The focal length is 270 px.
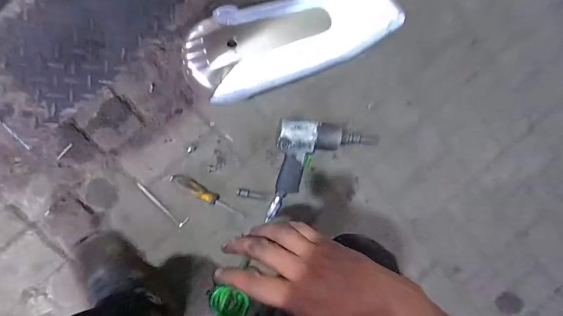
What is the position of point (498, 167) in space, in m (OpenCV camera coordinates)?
(0.566, 0.024, 0.698)

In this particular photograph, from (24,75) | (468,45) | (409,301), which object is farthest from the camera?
(468,45)

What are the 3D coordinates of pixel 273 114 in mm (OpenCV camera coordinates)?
(-18, -103, 629)

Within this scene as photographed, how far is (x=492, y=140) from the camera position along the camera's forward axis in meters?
0.680

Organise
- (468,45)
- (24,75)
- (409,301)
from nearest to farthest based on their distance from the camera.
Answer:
(409,301) → (24,75) → (468,45)

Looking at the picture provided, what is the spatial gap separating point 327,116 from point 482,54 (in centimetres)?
53.5

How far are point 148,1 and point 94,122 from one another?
280 mm

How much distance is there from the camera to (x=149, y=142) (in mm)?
600

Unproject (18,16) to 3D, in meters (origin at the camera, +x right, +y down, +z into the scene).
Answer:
(-0.516, -0.279, 0.525)

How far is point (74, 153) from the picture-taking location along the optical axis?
0.570 m

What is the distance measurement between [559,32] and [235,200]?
0.774 m

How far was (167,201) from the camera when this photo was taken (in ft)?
2.021

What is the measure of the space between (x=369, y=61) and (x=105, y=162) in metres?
0.678

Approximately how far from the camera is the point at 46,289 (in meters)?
0.588

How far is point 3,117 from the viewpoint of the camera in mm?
528

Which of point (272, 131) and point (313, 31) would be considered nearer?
point (313, 31)

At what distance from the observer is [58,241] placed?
584 mm

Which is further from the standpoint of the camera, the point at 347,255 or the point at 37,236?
the point at 37,236

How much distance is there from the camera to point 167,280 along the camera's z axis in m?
0.582

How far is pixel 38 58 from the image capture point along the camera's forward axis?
1.739ft

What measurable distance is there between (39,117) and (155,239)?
0.343 m

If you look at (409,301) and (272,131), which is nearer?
(409,301)

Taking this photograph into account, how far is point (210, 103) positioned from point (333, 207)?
38.5 cm
